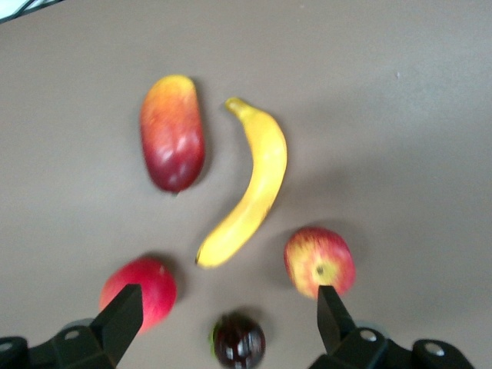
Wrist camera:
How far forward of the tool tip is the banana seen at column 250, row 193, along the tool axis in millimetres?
153 mm.
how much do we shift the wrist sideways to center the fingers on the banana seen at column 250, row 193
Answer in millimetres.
Right 12 mm.
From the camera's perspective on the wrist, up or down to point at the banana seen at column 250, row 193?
Up.
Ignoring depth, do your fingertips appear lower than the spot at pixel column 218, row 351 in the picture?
No.
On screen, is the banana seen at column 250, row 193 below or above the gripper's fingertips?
Above.
